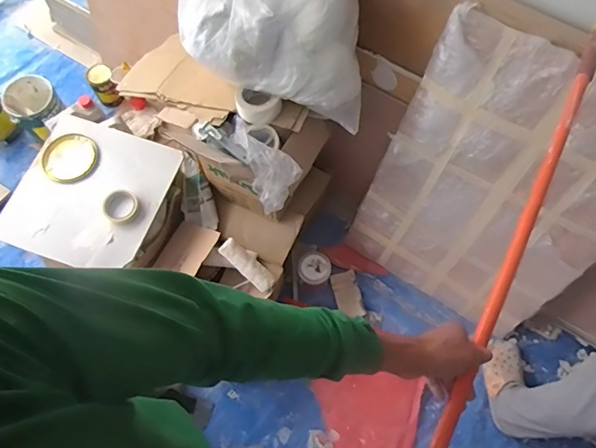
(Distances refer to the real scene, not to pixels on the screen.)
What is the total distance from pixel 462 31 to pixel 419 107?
0.682ft

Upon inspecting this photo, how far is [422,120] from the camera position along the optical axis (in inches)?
46.26

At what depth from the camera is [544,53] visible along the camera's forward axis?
94.7cm

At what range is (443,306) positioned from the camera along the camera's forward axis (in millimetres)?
1533

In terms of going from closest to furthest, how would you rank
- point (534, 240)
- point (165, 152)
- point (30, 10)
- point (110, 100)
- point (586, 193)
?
point (586, 193), point (534, 240), point (165, 152), point (110, 100), point (30, 10)

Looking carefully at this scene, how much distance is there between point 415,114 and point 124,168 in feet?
2.73

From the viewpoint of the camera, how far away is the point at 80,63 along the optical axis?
194.6 cm

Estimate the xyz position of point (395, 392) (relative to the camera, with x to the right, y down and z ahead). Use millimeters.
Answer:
(301, 515, 1415)

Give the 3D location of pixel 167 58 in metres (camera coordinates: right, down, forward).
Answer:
(-0.406, -0.513, 1.429)

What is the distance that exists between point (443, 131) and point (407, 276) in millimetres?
591

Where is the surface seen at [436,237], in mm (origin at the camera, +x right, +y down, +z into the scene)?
(418, 40, 1391)

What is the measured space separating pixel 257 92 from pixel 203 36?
0.669 feet

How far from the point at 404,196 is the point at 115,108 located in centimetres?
117.2

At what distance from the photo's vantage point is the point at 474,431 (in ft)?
4.62

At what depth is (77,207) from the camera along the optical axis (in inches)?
51.49

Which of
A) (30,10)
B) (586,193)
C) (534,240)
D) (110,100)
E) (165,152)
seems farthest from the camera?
(30,10)

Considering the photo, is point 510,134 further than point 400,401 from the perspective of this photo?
No

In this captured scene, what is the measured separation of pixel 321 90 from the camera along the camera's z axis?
3.513 feet

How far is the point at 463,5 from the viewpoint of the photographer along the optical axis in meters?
0.98

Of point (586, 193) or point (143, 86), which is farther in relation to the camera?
point (143, 86)

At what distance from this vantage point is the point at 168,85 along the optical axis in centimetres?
130.5

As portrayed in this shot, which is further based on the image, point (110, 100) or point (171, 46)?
point (110, 100)

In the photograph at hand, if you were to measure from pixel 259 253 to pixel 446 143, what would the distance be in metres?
0.63
